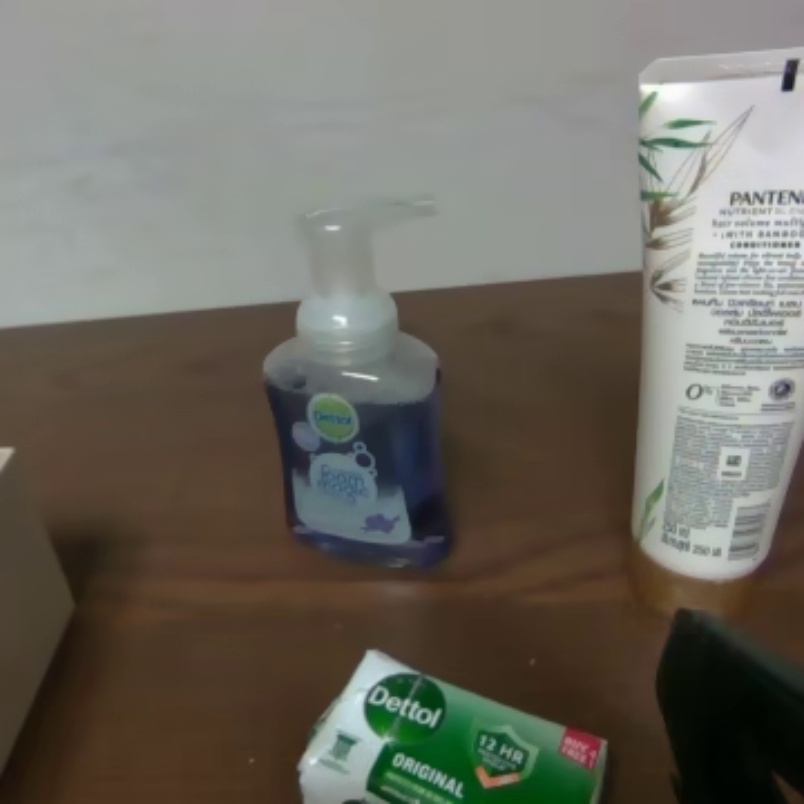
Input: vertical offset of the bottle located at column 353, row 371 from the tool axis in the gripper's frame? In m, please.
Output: Down: 0.039 m
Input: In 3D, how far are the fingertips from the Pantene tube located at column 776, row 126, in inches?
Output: 8.3 in
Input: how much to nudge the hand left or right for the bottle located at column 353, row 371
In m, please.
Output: Right: 0.020 m
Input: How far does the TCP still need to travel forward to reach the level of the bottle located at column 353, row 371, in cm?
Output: 19.6 cm
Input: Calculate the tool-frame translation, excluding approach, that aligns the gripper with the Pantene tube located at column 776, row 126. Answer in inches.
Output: Right: 5.4 in, up: 2.2 in
